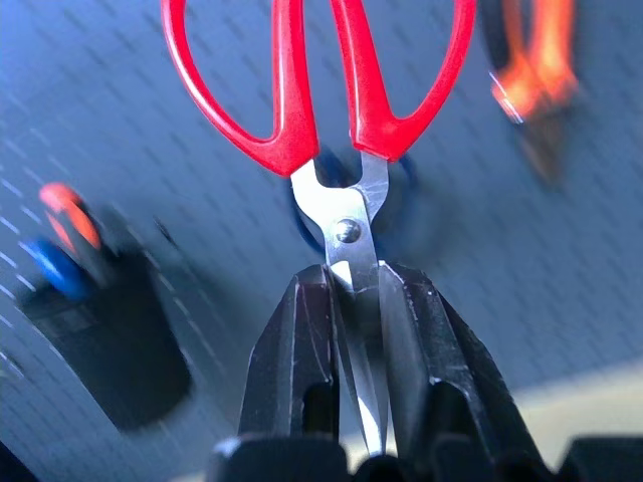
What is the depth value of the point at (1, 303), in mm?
343 mm.
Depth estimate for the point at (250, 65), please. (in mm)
The depth is 249 mm.
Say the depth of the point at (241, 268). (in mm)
The depth is 312 mm.
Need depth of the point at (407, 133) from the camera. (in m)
Around 0.098 m.
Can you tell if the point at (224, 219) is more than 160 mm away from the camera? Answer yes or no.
yes
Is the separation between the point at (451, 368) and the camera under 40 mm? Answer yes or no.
no
